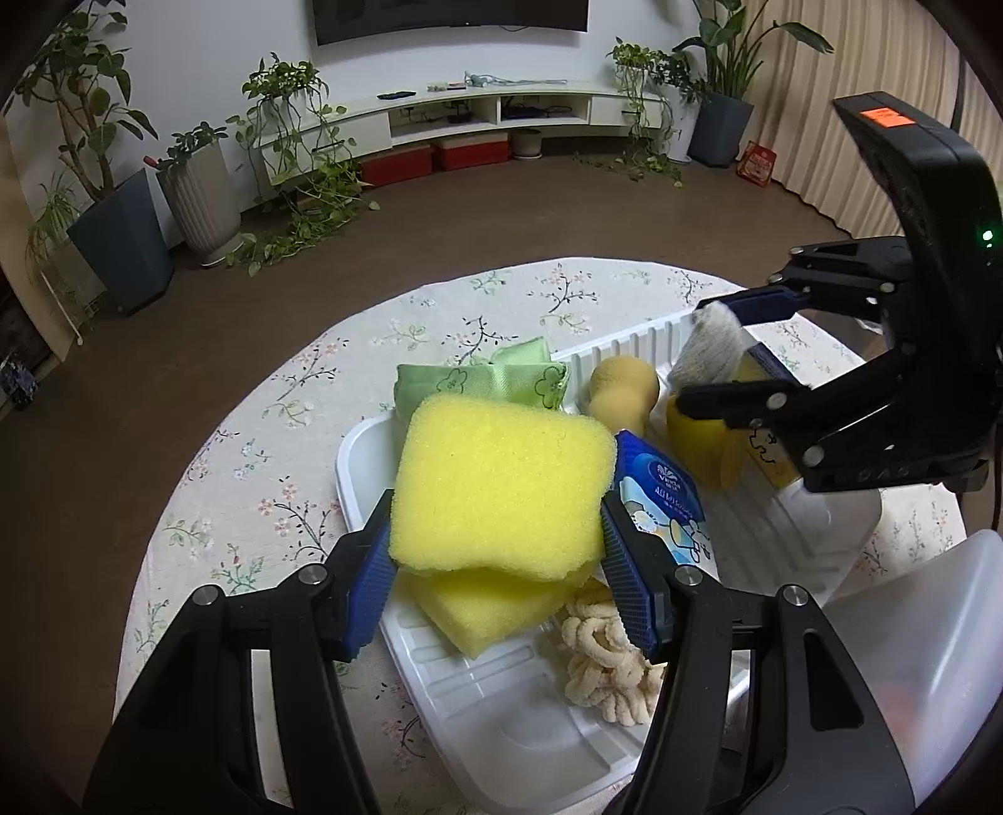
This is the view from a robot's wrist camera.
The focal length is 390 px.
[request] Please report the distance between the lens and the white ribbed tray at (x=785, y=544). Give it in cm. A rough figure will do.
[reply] 17 centimeters.
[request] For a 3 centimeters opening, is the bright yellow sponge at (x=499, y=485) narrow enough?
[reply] No.
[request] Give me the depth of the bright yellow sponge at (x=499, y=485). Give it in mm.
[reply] 105 millimeters.
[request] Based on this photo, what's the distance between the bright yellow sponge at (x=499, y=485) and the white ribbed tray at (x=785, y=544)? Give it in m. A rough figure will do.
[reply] 0.19 meters.
